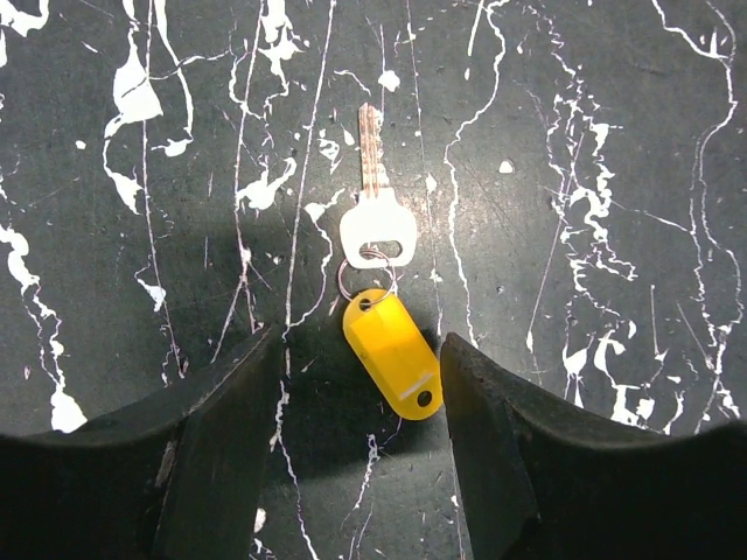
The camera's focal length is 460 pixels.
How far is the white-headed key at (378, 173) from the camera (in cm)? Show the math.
Actual size ≈ 5.1 cm
Opposite edges: (378, 111), (378, 267)
Size in pixels = 267 − 111 = 156 px
Distance from the camera = focal length × actual size / size in pixels = 460 × 5.1 / 156 = 15.0 cm
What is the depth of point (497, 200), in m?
0.156
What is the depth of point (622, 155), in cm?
16.0
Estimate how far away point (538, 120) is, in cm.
15.6
